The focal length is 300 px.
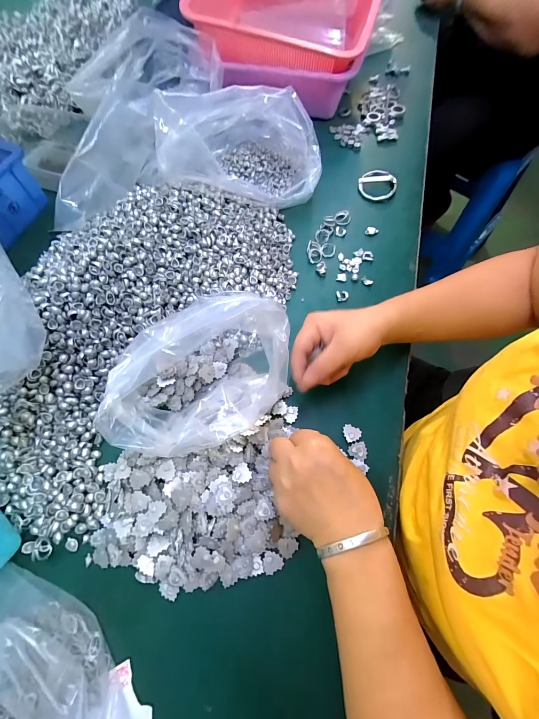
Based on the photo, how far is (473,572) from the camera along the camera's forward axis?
188 mm

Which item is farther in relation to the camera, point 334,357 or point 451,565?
point 334,357

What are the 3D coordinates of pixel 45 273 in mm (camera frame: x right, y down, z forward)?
(-271, -104, 366)

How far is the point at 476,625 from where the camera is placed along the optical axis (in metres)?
0.180

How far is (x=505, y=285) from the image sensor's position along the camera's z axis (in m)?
0.313

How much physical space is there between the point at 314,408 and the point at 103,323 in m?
0.266

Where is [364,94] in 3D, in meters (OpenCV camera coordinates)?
(0.176, -0.491, 0.561)

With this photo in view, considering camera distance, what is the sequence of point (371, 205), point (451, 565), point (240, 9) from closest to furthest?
1. point (451, 565)
2. point (371, 205)
3. point (240, 9)

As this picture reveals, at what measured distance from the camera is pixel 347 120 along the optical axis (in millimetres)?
543

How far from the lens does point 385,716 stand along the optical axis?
0.181 meters

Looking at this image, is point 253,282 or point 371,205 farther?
point 371,205

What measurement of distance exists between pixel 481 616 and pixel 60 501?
367 millimetres

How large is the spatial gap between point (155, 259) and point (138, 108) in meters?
0.306

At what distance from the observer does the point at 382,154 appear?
51.2 cm

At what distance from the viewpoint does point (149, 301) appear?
36.4 cm

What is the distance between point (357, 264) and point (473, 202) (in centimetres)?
91.6

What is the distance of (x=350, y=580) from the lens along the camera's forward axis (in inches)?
8.35

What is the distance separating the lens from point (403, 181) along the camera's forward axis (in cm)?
48.1

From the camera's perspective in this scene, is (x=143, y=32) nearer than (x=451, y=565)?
No

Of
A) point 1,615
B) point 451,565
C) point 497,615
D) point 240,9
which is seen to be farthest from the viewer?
point 240,9

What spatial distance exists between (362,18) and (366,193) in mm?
346

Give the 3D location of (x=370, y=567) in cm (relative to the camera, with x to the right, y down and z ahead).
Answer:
(7.1, 14.6, 21.4)

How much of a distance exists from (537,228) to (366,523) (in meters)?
1.577
